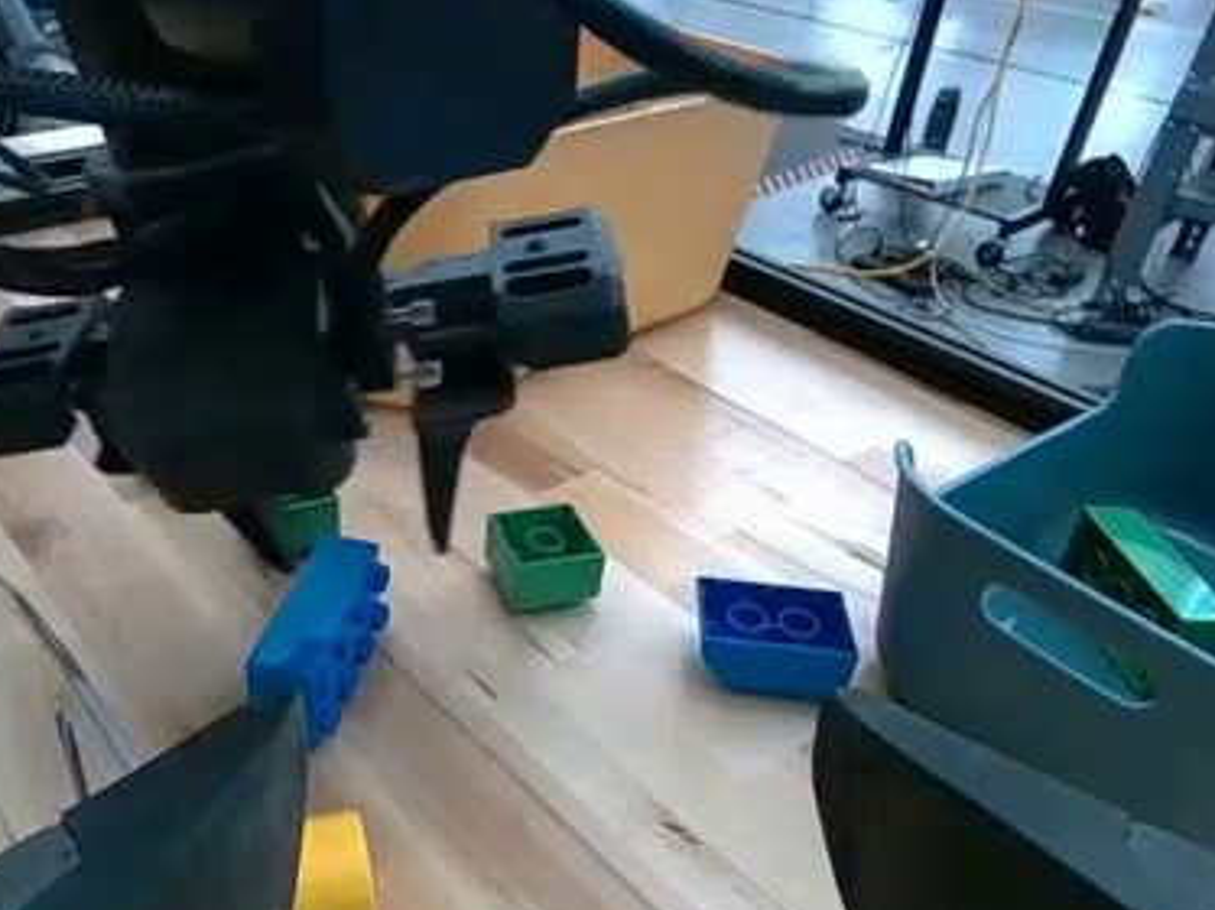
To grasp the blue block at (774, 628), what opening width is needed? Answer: That'd be about 4.7 centimetres.
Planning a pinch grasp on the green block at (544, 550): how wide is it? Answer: Probably around 3.8 centimetres.
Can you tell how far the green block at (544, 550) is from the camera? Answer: About 35.4 centimetres.
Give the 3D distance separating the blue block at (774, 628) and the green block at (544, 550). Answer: 7.9 centimetres or so.
